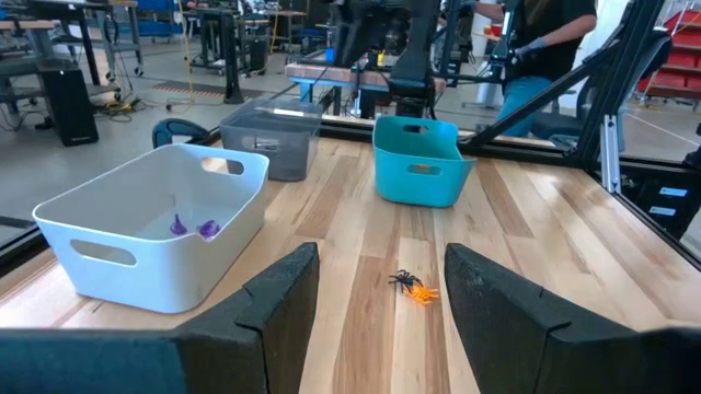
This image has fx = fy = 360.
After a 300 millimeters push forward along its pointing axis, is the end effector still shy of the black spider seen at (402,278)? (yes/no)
No
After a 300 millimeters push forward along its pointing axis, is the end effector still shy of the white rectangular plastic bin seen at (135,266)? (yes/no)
No
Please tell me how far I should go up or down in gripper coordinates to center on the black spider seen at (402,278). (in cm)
Down 15 centimeters
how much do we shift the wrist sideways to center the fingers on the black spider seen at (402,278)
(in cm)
Right 4 centimeters
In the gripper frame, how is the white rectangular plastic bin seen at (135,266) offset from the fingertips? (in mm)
Left 183 millimeters; down 89 millimeters; forward 147 millimeters
